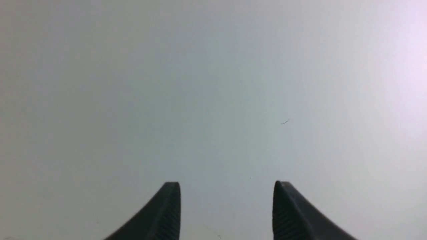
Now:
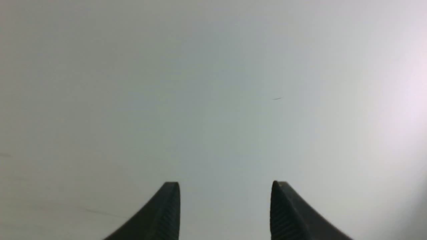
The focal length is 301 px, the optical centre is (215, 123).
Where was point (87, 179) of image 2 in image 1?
out of view
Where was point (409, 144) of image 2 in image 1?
out of view
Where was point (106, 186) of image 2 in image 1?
out of view
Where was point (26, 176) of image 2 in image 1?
out of view
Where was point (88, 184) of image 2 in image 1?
out of view
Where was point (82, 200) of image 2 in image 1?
out of view
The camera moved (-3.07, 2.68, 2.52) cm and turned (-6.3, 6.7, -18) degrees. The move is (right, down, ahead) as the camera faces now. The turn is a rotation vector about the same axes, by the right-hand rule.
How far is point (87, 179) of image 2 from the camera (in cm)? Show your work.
In image 1: out of view, so can't triangulate
Estimated depth ≈ 66.4 cm
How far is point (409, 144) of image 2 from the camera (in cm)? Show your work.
In image 1: out of view, so can't triangulate
Estimated depth ≈ 88.5 cm
